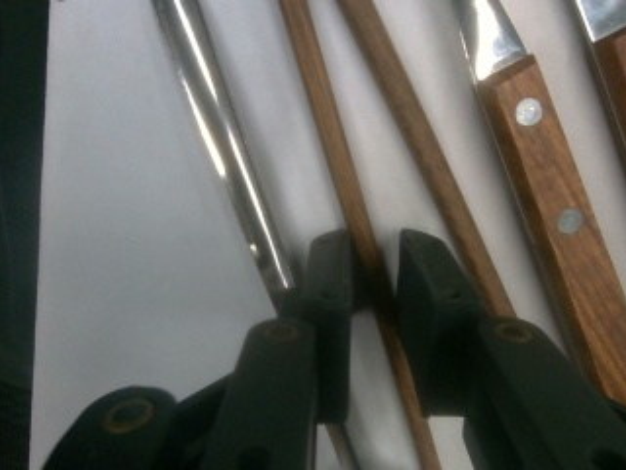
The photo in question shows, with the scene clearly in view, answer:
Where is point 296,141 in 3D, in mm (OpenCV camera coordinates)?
(-4, -22, 103)

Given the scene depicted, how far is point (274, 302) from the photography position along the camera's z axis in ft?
0.365

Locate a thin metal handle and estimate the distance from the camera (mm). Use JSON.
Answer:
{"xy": [218, 128], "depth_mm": 102}

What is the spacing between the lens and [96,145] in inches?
4.10

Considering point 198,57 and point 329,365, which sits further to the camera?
point 198,57

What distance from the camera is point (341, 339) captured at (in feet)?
0.234

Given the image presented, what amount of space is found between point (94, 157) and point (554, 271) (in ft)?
0.373

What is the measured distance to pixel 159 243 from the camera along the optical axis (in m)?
0.109

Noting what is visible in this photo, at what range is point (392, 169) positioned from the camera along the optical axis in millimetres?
104

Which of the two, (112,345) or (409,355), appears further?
(112,345)

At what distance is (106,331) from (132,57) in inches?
2.72

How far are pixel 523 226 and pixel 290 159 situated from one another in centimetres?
6.1

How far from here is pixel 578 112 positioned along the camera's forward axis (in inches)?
3.92

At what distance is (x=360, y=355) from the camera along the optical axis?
4.50 inches

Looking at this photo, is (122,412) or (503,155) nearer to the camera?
(122,412)

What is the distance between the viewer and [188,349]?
11.5cm

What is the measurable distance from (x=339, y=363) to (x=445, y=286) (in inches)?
0.89

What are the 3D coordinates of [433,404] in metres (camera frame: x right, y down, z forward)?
(0.022, 0.030, 0.075)
